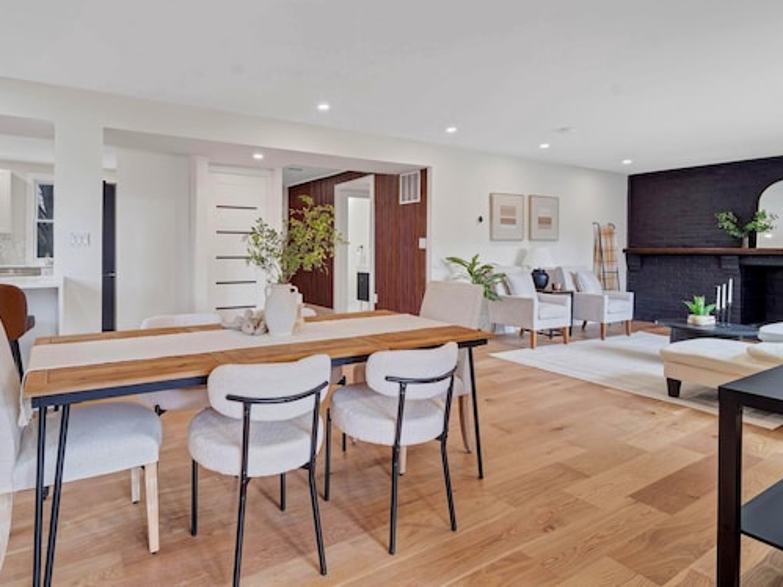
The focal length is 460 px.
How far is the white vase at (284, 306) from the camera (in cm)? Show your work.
Endpoints: (281, 283), (281, 336)
Real span ≈ 25.9 cm
Span in the image = 336 - 283 = 53 px
Distance from the camera = focal length * real span / span in the image = 460 * 25.9 / 53 = 224.8 cm
